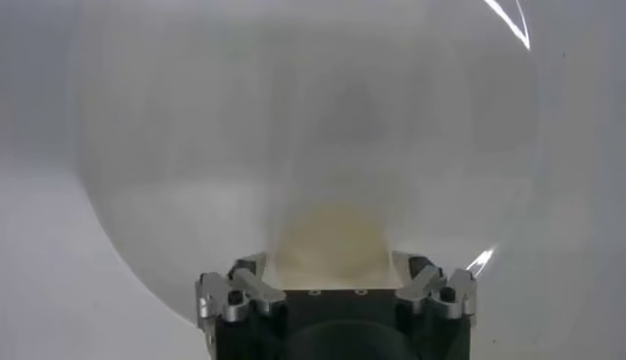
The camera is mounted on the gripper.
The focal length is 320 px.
Operator: What's the depth to the surface at x=354, y=168?
[1] 23 centimeters
[2] 40 centimeters
Robot: 1
Operator: If I'm looking through this camera, how far away is the surface at x=277, y=107?
[1] 22 centimeters
[2] 12 centimeters
Robot: 1
Operator: The surface at x=297, y=101 from the surface at x=372, y=63, distance?
[1] 6 centimeters
[2] 9 centimeters
Robot: 1
Operator: Camera-to-surface at x=372, y=63 range?
[1] 69 centimeters
[2] 121 centimeters
[3] 39 centimeters
[4] 22 centimeters
Robot: 4
Operator: Depth of the surface at x=345, y=204 from the viewer?
[1] 81 centimeters
[2] 54 centimeters
[3] 36 centimeters
[4] 24 centimeters
Robot: 4
Operator: distance camera the surface at x=186, y=93
[1] 20 centimeters
[2] 6 centimeters
[3] 37 centimeters
[4] 11 centimeters
Robot: 1
Operator: Depth of the surface at x=307, y=202 from the viewer?
[1] 23 centimeters
[2] 15 centimeters
Robot: 1
Operator: Need depth of the surface at x=297, y=101 from the camera.
[1] 5 centimeters
[2] 22 centimeters
[3] 3 centimeters
[4] 11 centimeters
Robot: 2
